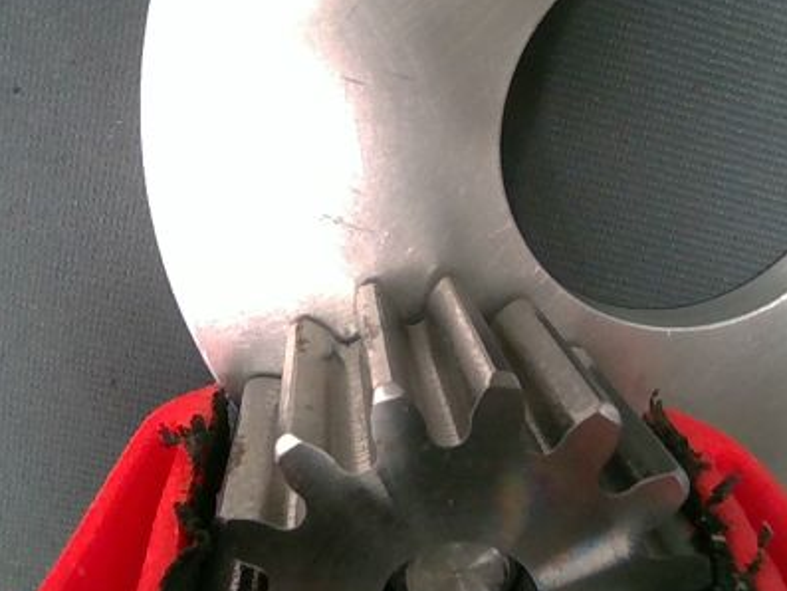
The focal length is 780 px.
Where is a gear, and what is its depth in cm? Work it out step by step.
Pixel: (452, 528)
Edges: (223, 490), (686, 490)
Span in pixels = 686 - 223 = 463 px
Actual span: about 4.4 cm
Distance from the camera = focal length * actual span / span in pixels = 780 * 4.4 / 463 = 7.4 cm
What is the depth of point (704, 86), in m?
0.10
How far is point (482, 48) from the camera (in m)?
0.10
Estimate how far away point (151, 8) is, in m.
0.09
